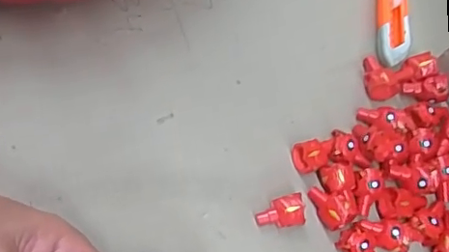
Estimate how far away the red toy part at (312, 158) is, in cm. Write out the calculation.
Endpoints: (290, 151), (331, 151)
Real size ≈ 2.2 cm
Apparent size = 331 − 290 = 41 px
Focal length ≈ 550 px
Distance from the camera = focal length × real size ÷ apparent size = 550 × 2.2 ÷ 41 = 29.5 cm
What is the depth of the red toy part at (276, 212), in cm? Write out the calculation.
Endpoints: (254, 215), (304, 210)
Real size ≈ 2.7 cm
Apparent size = √((304 − 254)² + (215 − 210)²) = 50 px
Distance from the camera = focal length × real size ÷ apparent size = 550 × 2.7 ÷ 50 = 29.7 cm
